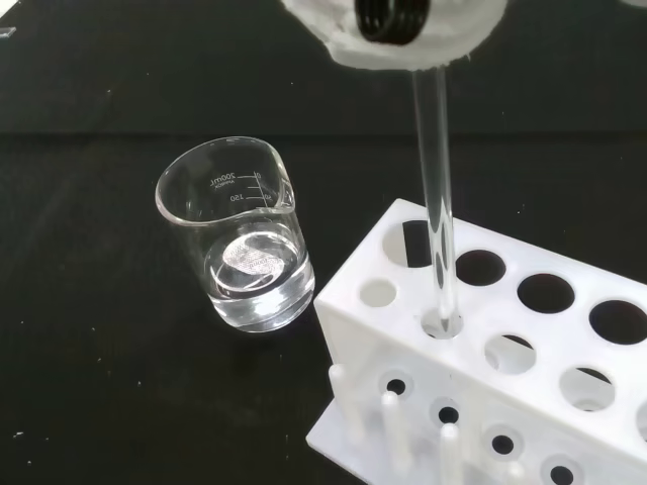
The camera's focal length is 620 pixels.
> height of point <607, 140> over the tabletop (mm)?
It's 0 mm up.
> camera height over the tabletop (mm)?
It's 301 mm up.
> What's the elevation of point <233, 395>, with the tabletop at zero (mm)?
It's 0 mm up.
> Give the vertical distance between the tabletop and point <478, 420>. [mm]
It's 48 mm up.
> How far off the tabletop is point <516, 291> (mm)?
It's 89 mm up.
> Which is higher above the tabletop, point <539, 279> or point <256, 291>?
It's point <539, 279>.
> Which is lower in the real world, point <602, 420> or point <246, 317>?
It's point <246, 317>.
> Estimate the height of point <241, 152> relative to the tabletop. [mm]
Its height is 91 mm.
